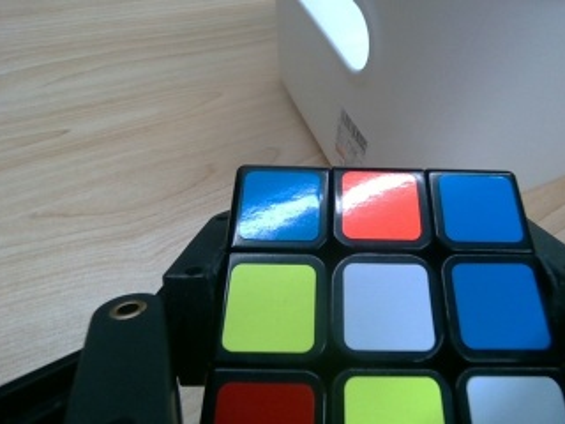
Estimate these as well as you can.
Quick check: width of the small colour cube at (281, 193)?
About 19 mm.
